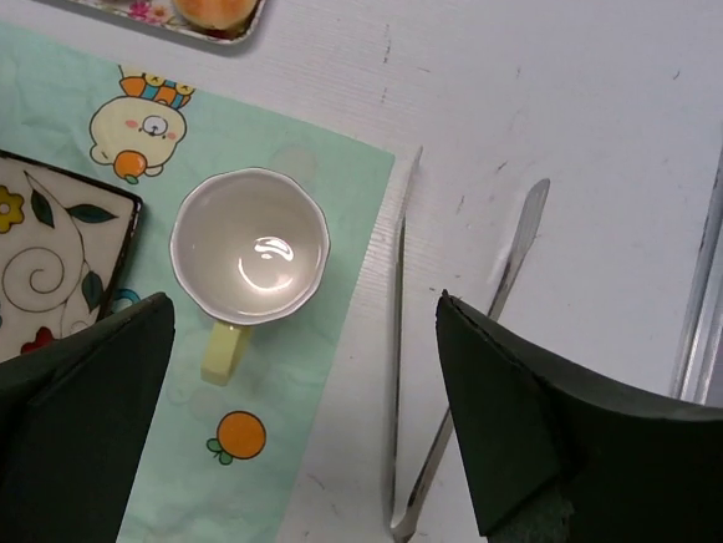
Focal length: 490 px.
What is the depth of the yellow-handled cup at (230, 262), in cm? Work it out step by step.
Physical size ≈ 7.8 cm
Edge pixels: (179, 212), (286, 316)
Size in the image = √((286 − 179)² + (316 − 212)²) = 149 px
Depth = focal length × physical size ÷ size in the image = 490 × 7.8 ÷ 149 = 25.7 cm
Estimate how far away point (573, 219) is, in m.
0.374
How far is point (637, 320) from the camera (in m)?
0.365
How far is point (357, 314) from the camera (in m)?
0.360
